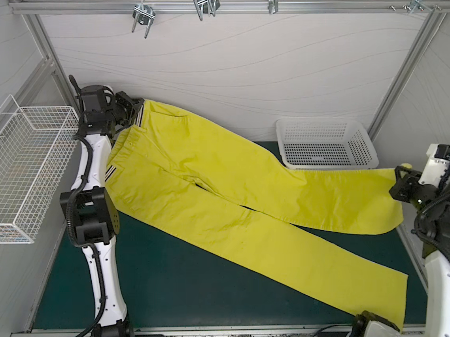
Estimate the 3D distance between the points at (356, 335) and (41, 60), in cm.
119.2
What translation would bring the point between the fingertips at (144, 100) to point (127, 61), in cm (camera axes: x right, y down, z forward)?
-6.6, -13.9, 2.9
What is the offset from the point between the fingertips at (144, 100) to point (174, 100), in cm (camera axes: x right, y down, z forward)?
7.6, -3.9, 15.4
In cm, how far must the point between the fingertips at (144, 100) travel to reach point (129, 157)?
22.0
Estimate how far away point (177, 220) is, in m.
0.991
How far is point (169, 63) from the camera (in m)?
0.991
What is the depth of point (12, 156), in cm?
75.1
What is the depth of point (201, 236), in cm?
96.6
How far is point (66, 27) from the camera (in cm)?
88.1
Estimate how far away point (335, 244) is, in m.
0.944
